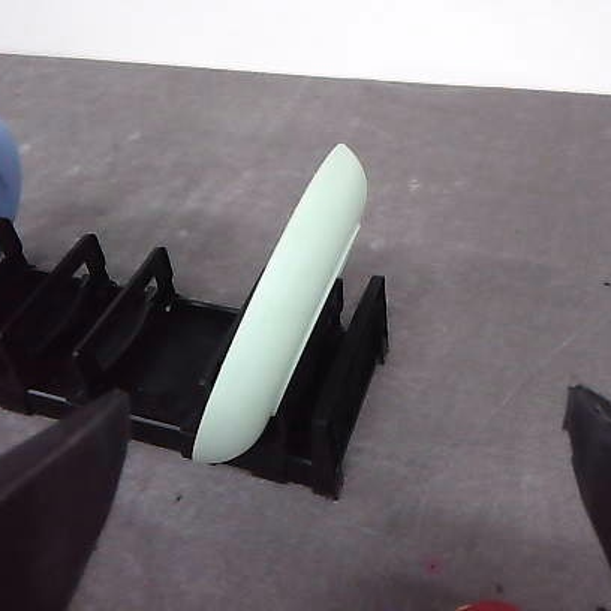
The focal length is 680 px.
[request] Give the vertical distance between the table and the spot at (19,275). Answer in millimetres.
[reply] The spot at (19,275) is 21 millimetres above the table.
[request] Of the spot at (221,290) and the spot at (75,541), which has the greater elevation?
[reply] Of the spot at (221,290) and the spot at (75,541), the spot at (75,541) is higher.
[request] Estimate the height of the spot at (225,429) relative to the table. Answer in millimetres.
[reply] Measured up from the table, the spot at (225,429) is at 106 millimetres.
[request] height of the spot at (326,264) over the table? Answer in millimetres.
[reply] Relative to the table, the height of the spot at (326,264) is 158 millimetres.
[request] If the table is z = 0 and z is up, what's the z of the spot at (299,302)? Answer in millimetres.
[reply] Relative to the table, the height of the spot at (299,302) is 156 millimetres.
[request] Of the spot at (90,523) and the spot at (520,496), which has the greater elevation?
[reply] Of the spot at (90,523) and the spot at (520,496), the spot at (90,523) is higher.
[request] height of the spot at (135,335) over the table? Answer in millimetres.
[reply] Measured up from the table, the spot at (135,335) is at 23 millimetres.
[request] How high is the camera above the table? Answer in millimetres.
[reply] The lens's height over the table is 390 millimetres.
